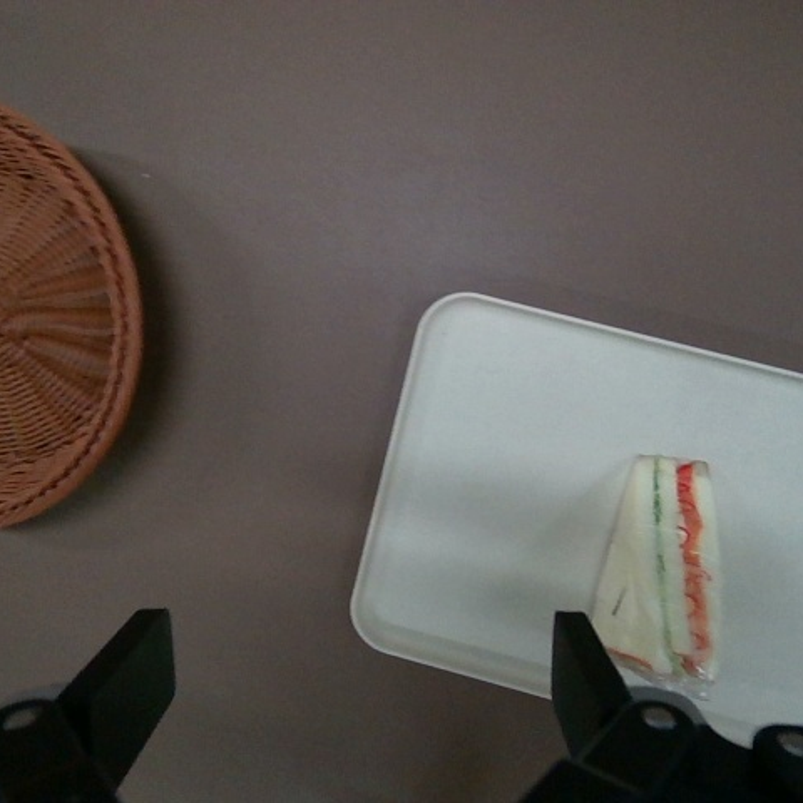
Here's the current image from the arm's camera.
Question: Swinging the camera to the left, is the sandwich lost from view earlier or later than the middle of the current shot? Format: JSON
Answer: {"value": "earlier"}

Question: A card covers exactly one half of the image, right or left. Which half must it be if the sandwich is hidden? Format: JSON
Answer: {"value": "right"}

